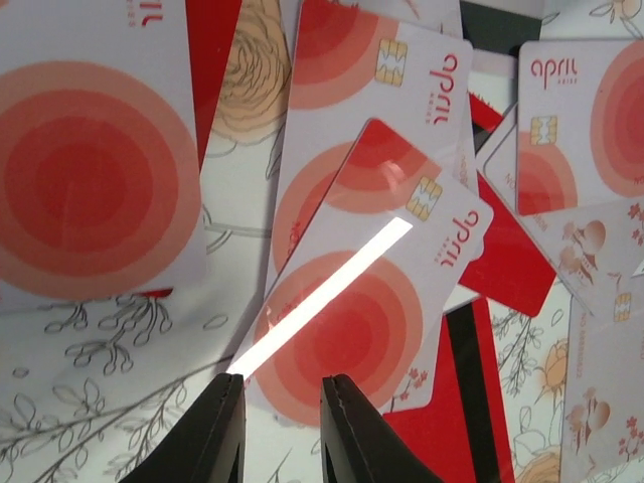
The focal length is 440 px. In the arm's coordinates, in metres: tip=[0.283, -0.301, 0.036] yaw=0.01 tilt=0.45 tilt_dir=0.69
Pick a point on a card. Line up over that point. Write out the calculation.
Card: pixel (608, 90)
Going straight down, the gripper lands at: (250, 351)
Offset right in the picture ≈ 0.127 m
Offset up in the picture ≈ 0.075 m
Picture right, in the arm's axes = (cos(yaw), sin(yaw)) = (cos(0.01), sin(0.01)) = (1.000, 0.010)
Picture up, in the arm's axes = (-sin(yaw), cos(yaw)) = (-0.010, 1.000)
Move = offset right × picture right + offset up × picture up = 0.127 × (1.000, 0.010) + 0.075 × (-0.010, 1.000) = (0.126, 0.076) m
Target = tip + move = (0.283, -0.301) + (0.126, 0.076) = (0.409, -0.225) m
Distance to move = √(0.126² + 0.076²) = 0.147 m
Already lined up (within 0.02 m)? 0.147 ≥ 0.02, so no
